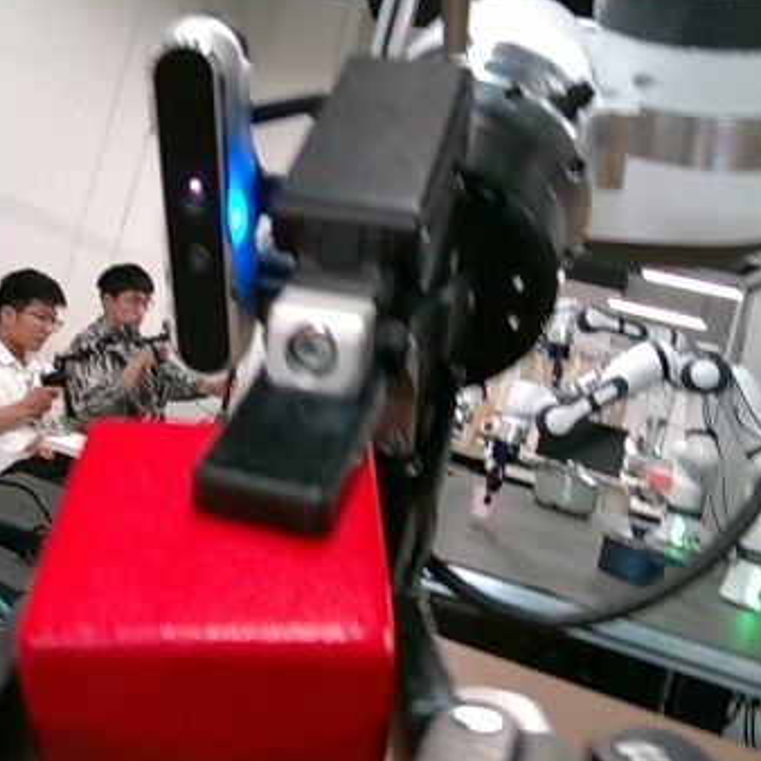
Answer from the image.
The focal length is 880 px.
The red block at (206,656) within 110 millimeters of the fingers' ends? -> Yes.
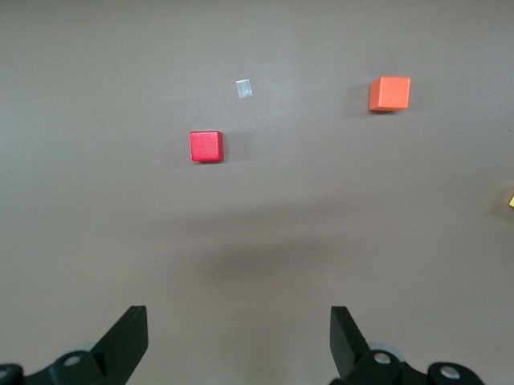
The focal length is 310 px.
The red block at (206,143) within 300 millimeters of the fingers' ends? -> No.
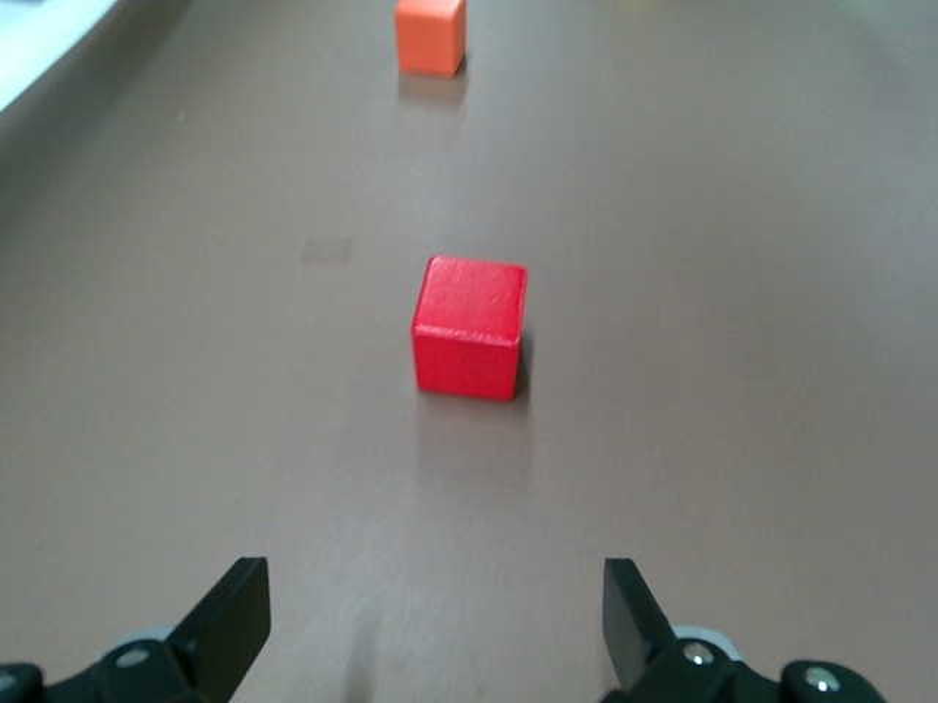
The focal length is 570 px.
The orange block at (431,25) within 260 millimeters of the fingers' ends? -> No.
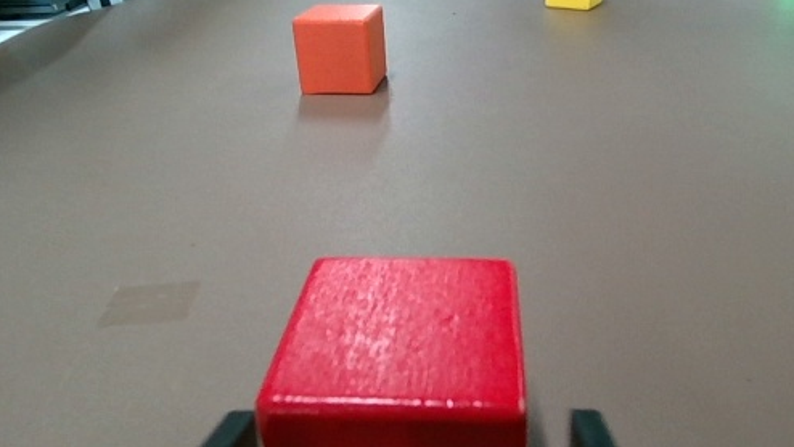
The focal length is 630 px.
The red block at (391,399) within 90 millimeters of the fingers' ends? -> Yes.
